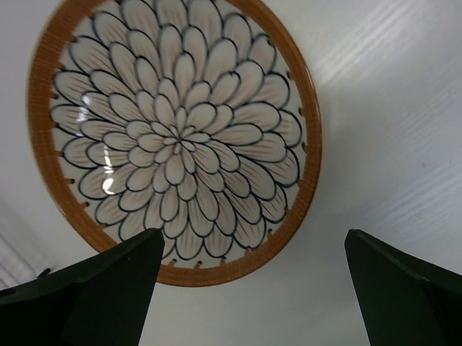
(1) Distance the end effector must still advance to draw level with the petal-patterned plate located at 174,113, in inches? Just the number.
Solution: 4.2
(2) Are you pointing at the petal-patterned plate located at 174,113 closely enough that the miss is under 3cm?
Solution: No
